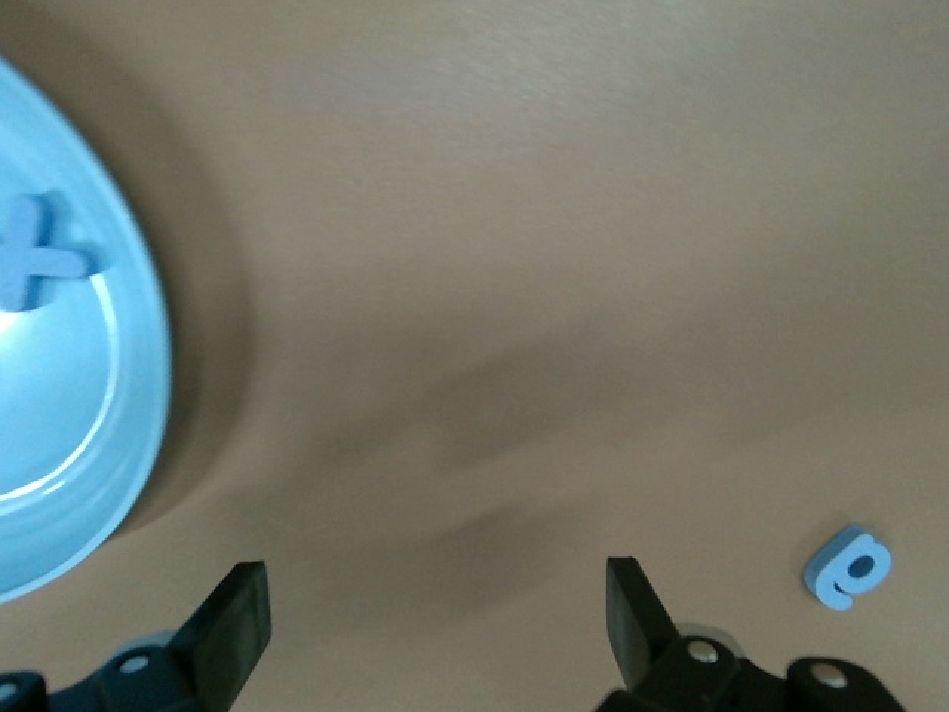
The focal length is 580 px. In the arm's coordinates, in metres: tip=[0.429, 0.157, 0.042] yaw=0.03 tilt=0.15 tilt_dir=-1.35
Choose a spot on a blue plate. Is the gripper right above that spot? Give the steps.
Blue plate: at (83, 319)
Going straight down, the gripper lands at: (442, 482)
Gap right in the picture ≈ -0.115 m
Gap up in the picture ≈ 0.065 m
Picture right, in the arm's axes = (cos(yaw), sin(yaw)) = (cos(0.03), sin(0.03)) = (1.000, 0.030)
Picture up, in the arm's axes = (-sin(yaw), cos(yaw)) = (-0.030, 1.000)
Move = gap right · picture right + gap up · picture up = -0.115 · (1.000, 0.030) + 0.065 · (-0.030, 1.000) = (-0.117, 0.062) m
New position = tip + move = (0.429, 0.157) + (-0.117, 0.062) = (0.312, 0.219) m
Length of the move = √((-0.117)² + 0.062²) = 0.132 m
Lined up (within 0.02 m)? 0.132 ≥ 0.02, so no
